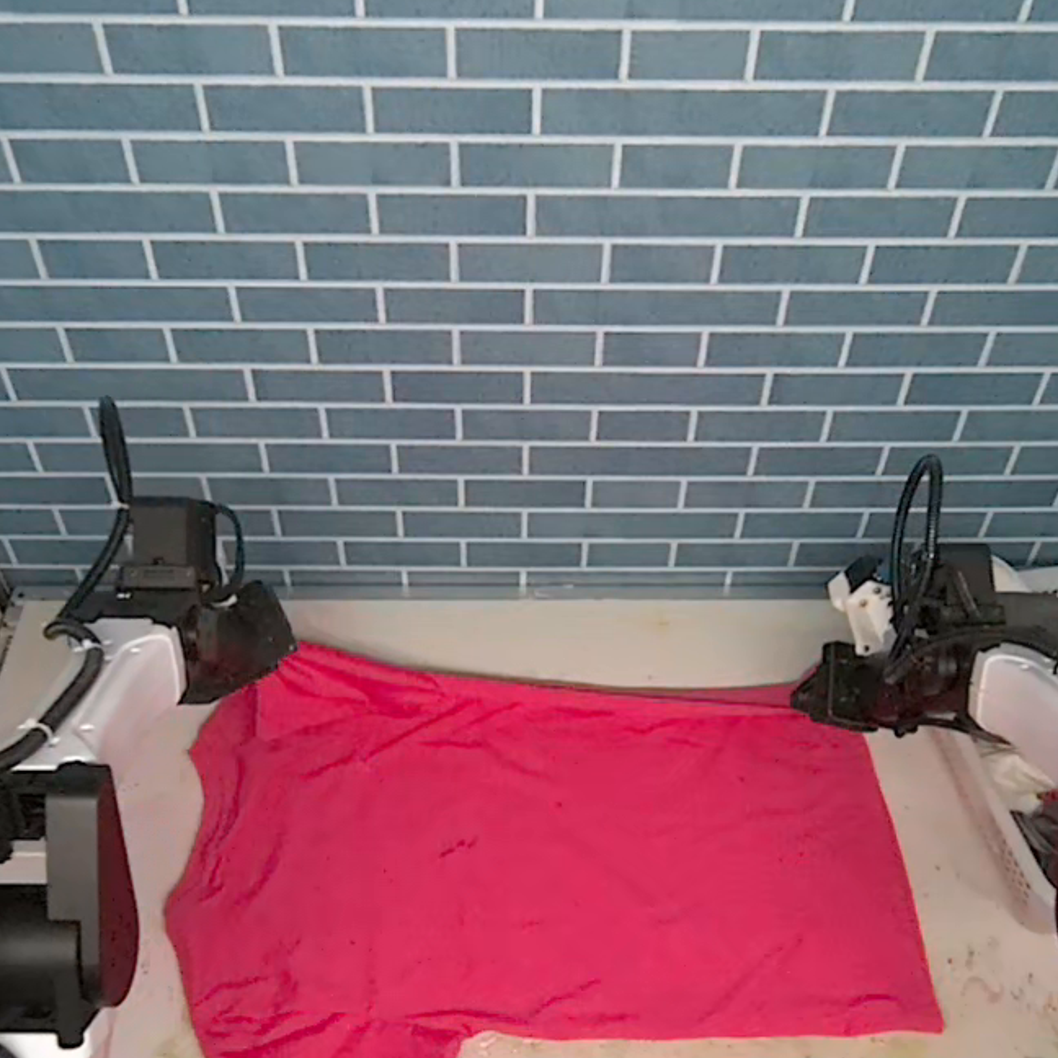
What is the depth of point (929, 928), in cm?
100.2
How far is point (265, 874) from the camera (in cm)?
101.3
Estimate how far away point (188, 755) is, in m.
1.099
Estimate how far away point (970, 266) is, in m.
0.992
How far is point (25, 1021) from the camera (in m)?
0.616
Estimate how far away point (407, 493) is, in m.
1.164
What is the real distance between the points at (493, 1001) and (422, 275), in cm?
60.3
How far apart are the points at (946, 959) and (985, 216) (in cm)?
59.9
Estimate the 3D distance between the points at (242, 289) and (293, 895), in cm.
51.2
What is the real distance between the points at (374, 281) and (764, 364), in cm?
34.8
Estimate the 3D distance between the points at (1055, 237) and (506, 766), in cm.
63.2
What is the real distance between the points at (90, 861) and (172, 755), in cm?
52.9
